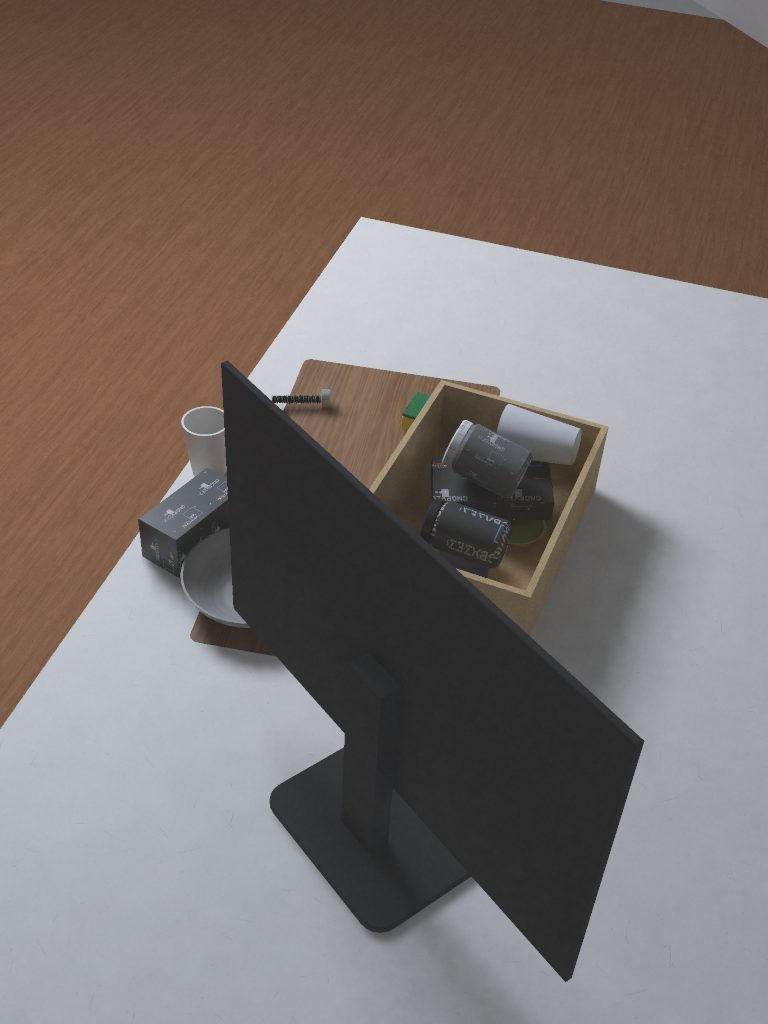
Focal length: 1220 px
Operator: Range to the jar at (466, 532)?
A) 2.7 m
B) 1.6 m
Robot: B
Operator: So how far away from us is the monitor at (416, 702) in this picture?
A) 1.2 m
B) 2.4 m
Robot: A
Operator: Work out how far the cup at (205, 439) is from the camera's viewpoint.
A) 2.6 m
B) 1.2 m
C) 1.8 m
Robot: C
